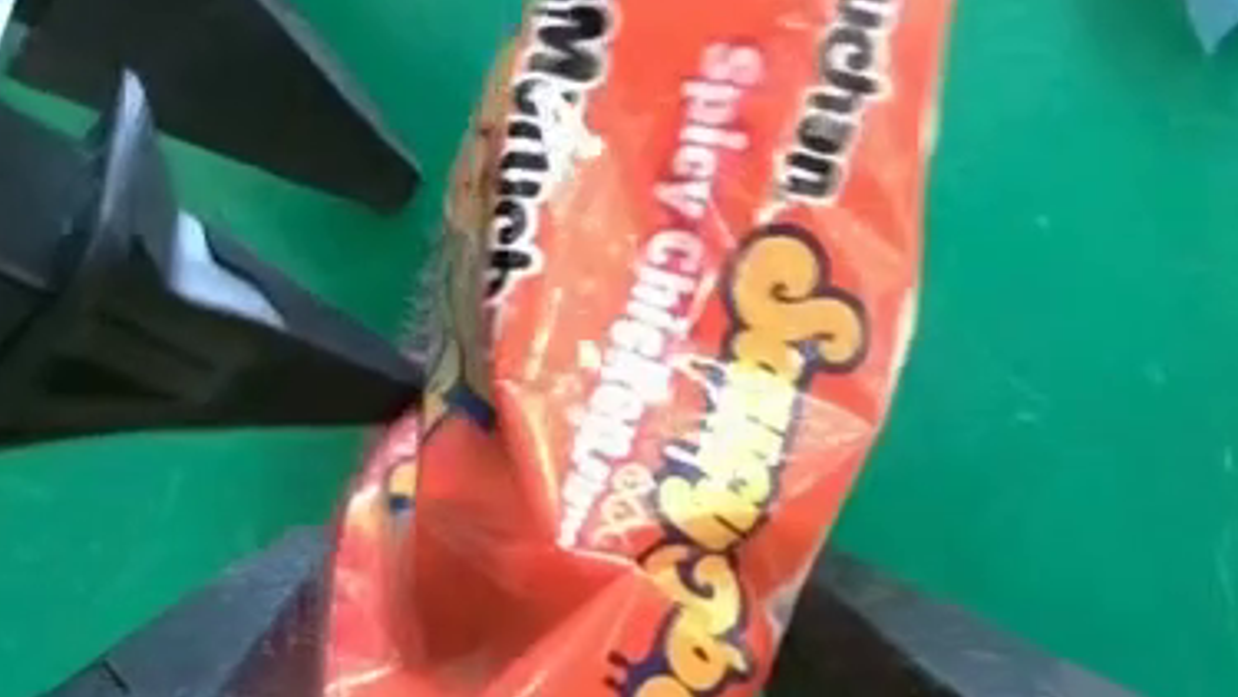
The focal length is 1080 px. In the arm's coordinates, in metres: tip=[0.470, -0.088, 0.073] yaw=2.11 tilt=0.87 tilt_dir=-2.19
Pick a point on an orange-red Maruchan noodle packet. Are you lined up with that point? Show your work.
Orange-red Maruchan noodle packet: at (685, 308)
Where the gripper would land, going straight down: (565, 588)
Error right in the image ≈ 0.019 m
Error up in the image ≈ 0.018 m
Image right, in the arm's axes = (cos(yaw), sin(yaw)) = (cos(2.11), sin(2.11)) = (-0.513, 0.858)
Image up, in the arm's axes = (-sin(yaw), cos(yaw)) = (-0.858, -0.513)
Move = error right * image right + error up * image up = 0.019 * (-0.513, 0.858) + 0.018 * (-0.858, -0.513) = (-0.025, 0.007) m
Target = tip + move = (0.470, -0.088) + (-0.025, 0.007) = (0.445, -0.081) m
Length of the move = sqrt((-0.025)^2 + 0.007^2) = 0.026 m
Lined up (within 0.02 m)? 0.026 >= 0.02, so no
